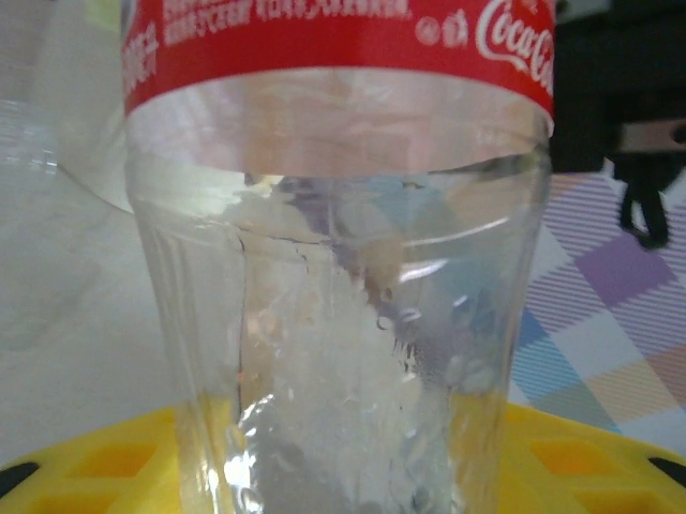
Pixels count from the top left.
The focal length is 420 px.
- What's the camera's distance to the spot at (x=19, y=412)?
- I'd estimate 260 millimeters.
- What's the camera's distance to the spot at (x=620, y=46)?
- I'd estimate 131 millimeters.
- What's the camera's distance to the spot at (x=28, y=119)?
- I'd estimate 307 millimeters.
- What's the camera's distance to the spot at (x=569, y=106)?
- I'd estimate 143 millimeters.
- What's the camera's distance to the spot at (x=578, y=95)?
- I'd estimate 141 millimeters.
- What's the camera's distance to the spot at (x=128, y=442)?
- I'd estimate 70 millimeters.
